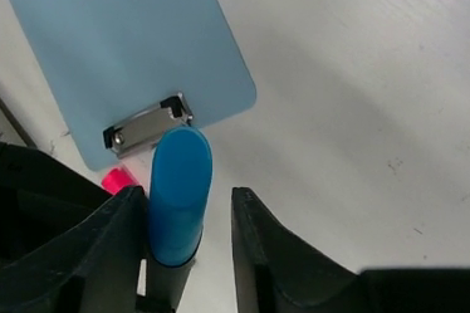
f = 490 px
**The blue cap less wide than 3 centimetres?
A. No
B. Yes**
B.

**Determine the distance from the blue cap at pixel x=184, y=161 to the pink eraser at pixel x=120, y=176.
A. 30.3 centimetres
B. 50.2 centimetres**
A.

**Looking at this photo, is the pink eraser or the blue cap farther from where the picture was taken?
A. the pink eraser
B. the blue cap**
A.

